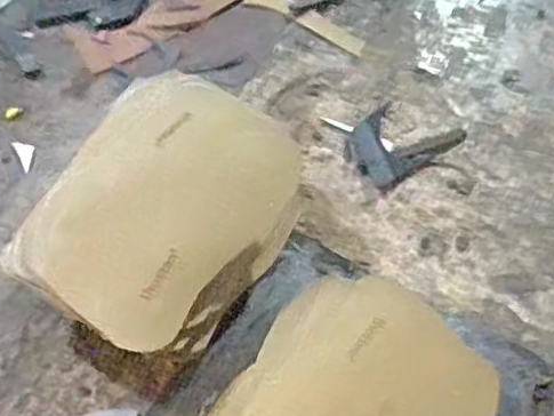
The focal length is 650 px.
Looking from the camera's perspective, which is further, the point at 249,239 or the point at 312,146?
the point at 312,146

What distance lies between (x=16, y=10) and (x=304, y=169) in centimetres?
47.0

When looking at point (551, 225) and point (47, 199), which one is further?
point (551, 225)

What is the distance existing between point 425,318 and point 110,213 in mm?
308

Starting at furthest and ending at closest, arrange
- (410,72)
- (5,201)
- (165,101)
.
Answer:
(410,72)
(5,201)
(165,101)

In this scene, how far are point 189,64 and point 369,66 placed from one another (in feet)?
0.77

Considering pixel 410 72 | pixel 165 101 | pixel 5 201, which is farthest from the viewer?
pixel 410 72

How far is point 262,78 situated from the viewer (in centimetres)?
80.6

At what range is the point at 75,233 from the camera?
0.57m

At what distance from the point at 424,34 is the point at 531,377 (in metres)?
0.46

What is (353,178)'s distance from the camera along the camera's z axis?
2.509ft

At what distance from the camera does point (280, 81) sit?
2.665 ft

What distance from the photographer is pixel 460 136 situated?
79.1cm

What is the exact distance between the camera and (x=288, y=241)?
0.71 metres

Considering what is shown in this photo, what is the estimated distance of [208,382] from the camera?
610 mm

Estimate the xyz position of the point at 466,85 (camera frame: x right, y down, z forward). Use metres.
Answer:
(0.241, -0.156, 0.828)

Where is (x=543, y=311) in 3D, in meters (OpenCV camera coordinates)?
(0.283, 0.110, 0.695)

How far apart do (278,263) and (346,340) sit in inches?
4.68

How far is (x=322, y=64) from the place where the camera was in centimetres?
83.5

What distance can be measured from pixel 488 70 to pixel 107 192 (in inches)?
20.61

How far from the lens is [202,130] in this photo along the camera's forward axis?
628mm

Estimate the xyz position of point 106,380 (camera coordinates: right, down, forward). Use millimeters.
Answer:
(-163, 164, 614)
